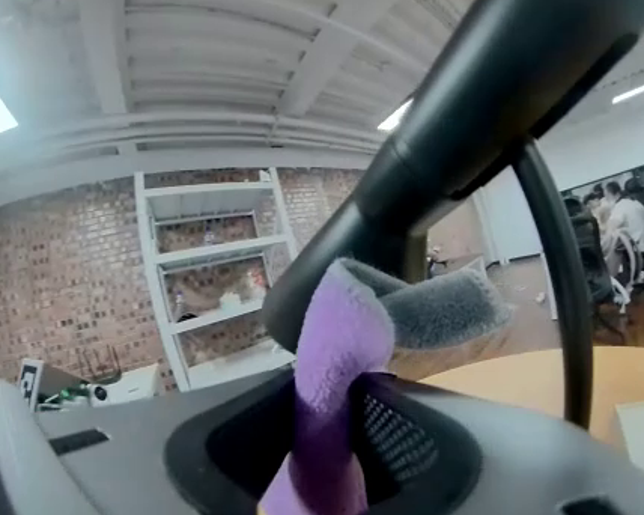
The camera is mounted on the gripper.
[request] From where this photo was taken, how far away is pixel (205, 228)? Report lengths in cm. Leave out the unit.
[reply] 194
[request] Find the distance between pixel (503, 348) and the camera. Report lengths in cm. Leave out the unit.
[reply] 164
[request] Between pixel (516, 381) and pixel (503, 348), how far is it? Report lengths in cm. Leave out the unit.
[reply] 176
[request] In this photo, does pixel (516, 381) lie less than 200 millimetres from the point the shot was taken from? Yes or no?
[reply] no
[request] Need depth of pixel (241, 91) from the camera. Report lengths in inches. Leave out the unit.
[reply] 73
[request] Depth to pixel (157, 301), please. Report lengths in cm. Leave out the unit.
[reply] 112
